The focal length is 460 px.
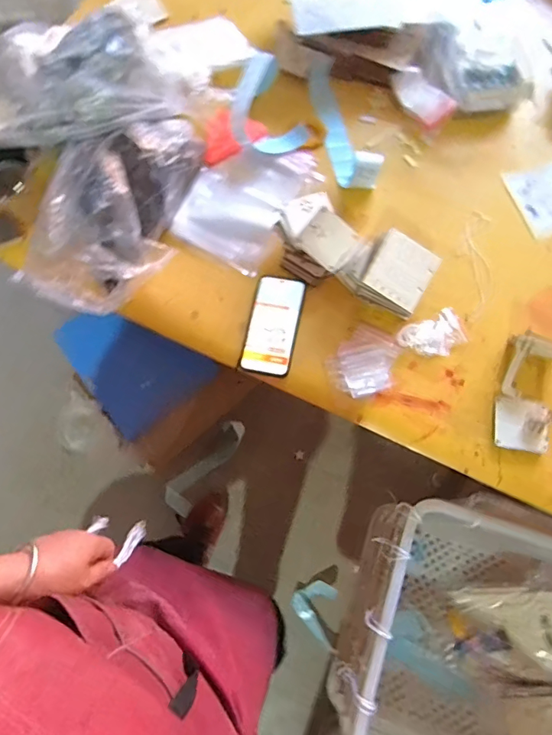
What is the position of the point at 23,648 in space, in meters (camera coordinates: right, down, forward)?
(-0.148, 0.164, 0.270)

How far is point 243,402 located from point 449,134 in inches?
33.92

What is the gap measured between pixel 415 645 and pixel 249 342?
0.74 m

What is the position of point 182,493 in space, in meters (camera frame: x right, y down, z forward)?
(-0.272, 0.368, 1.344)

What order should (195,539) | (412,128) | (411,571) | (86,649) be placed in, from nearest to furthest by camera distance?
(86,649)
(412,128)
(411,571)
(195,539)

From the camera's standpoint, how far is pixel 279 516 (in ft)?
4.37

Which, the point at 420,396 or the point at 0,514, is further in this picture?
the point at 0,514

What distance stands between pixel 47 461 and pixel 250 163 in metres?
1.06

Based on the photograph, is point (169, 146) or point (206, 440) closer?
point (169, 146)

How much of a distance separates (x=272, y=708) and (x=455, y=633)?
1.856 feet

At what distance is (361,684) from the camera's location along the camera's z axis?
2.172 feet

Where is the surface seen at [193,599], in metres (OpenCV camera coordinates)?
(-0.129, 0.361, 0.719)

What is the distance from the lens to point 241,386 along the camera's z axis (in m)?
1.11

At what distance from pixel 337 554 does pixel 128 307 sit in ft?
3.04

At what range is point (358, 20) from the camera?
79.4 cm

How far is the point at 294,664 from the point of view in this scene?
121.5cm

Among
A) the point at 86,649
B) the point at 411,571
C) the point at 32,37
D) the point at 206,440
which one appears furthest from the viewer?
the point at 206,440

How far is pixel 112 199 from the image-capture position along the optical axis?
66.5 centimetres

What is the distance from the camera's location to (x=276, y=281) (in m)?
0.74

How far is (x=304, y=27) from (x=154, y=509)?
3.879 feet

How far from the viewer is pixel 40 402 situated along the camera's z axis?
1.43 meters

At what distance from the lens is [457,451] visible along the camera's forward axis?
0.68m

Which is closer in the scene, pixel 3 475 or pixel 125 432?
pixel 125 432
